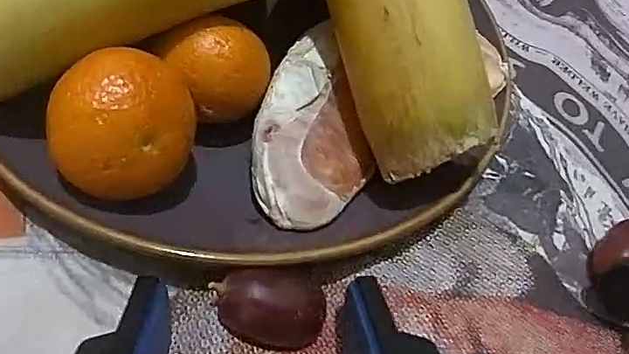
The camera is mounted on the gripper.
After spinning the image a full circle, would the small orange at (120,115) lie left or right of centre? left
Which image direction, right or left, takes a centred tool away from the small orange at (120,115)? right
